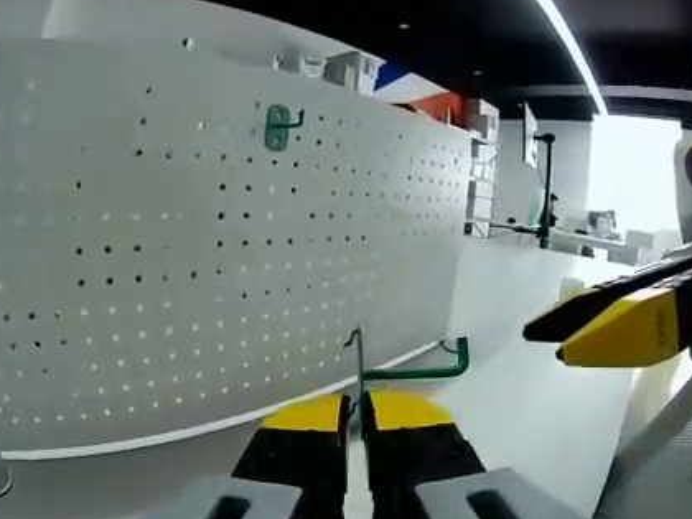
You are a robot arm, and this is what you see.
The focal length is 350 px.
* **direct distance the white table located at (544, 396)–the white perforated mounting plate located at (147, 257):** 52 cm.
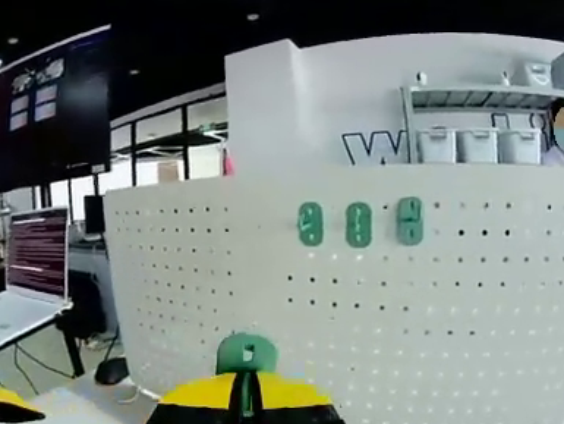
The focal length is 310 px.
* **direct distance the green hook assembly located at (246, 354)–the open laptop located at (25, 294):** 86 cm.
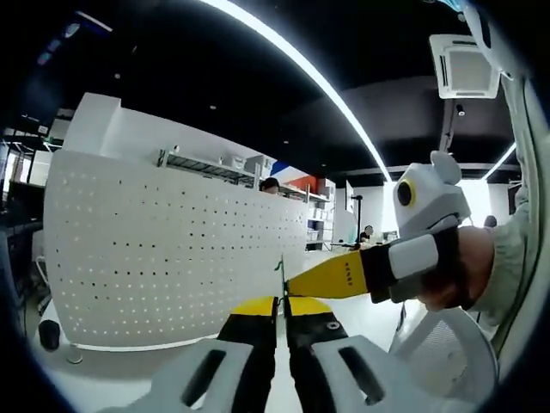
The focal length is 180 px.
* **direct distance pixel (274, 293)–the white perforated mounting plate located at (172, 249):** 33 cm.
